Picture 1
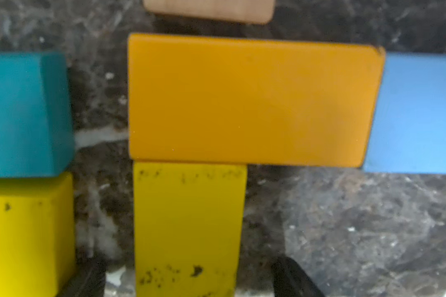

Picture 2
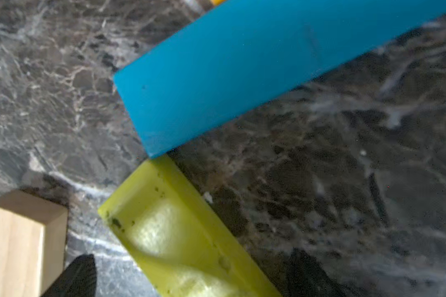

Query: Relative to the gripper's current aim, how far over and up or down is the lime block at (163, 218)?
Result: That's 0.8 centimetres left and 1.7 centimetres up.
